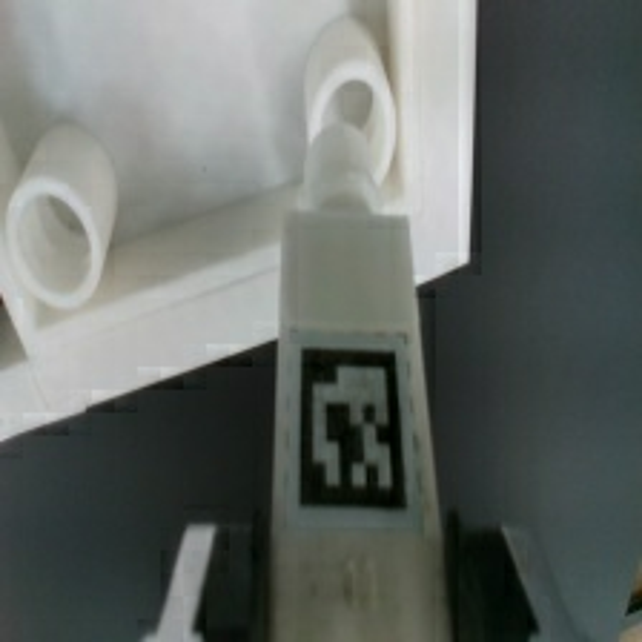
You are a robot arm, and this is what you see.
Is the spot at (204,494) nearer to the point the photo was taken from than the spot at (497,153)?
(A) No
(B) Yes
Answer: (A) No
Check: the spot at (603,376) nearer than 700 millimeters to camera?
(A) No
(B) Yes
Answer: (B) Yes
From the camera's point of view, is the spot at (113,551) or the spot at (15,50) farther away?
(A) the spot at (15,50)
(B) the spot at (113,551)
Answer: (B) the spot at (113,551)
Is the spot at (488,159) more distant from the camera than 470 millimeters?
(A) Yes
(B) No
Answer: (B) No
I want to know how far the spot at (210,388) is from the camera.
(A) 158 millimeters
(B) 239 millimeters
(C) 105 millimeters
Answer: (B) 239 millimeters
